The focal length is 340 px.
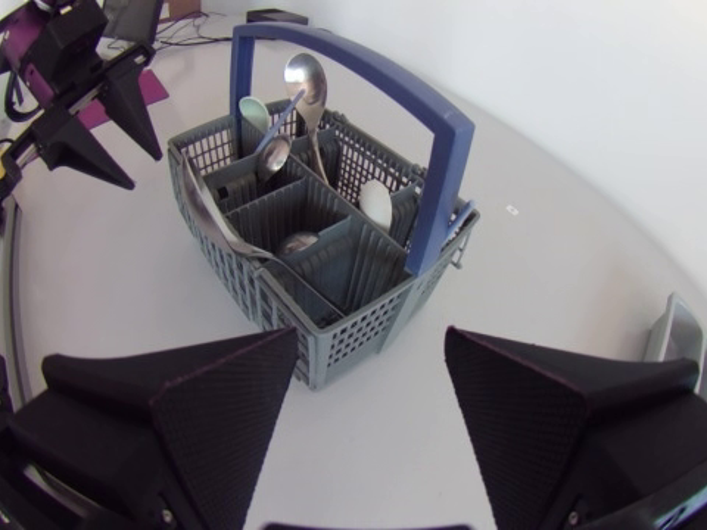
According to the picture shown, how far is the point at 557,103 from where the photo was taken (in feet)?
1.702

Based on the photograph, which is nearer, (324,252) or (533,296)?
(324,252)

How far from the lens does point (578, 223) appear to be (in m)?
0.445

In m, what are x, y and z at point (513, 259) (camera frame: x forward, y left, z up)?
(0.372, -0.192, 0.005)

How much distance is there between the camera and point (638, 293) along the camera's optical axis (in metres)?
0.367

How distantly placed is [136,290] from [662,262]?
0.798 meters

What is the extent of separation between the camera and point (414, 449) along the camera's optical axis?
0.231 m

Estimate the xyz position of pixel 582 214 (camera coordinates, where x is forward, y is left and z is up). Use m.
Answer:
(0.462, -0.382, 0.082)

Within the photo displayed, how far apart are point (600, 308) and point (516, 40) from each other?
54.5cm

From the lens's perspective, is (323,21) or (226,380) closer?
(226,380)

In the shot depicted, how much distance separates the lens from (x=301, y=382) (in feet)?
0.840

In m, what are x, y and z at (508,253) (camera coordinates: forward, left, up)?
(0.377, -0.188, 0.012)

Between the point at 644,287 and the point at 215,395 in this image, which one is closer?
the point at 215,395

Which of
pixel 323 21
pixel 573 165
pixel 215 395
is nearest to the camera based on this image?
pixel 215 395

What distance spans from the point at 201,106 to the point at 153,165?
7.25 inches

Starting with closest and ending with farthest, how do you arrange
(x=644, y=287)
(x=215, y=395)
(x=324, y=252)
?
(x=215, y=395) → (x=324, y=252) → (x=644, y=287)

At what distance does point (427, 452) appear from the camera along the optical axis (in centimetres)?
23.0

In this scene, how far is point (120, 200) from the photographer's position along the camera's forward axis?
34.9cm

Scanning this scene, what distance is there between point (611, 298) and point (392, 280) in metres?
0.352

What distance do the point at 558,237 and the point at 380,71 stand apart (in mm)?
402

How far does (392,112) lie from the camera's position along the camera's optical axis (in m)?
0.564

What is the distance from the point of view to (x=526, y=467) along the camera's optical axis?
0.202 feet

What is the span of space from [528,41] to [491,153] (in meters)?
0.277
